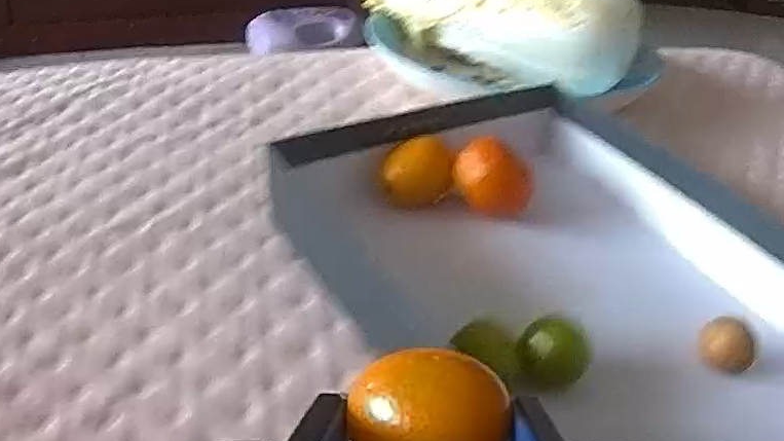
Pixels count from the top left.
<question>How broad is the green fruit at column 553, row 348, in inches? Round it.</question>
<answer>around 1 inch</answer>
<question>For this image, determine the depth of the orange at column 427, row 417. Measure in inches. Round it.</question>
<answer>around 5 inches</answer>
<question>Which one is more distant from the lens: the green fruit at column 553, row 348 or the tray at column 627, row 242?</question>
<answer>the tray</answer>
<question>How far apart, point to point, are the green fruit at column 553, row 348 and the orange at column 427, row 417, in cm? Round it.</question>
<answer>around 14 centimeters</answer>
